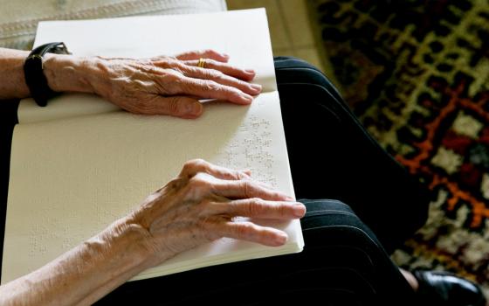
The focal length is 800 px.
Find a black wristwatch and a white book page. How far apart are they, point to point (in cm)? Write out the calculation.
Black wristwatch: pixel (37, 73), depth: about 79.9 cm
White book page: pixel (130, 170), depth: about 74.6 cm
Offset across the image: about 14.0 cm
Depth offset = 79.9 - 74.6 = 5.3 cm
Distance = sqrt(offset across the image^2 + depth offset^2) = sqrt(14.0^2 + 5.3^2) = 15.0 cm
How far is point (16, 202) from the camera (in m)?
0.740
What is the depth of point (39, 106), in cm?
80.3
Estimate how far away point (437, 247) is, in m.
1.030
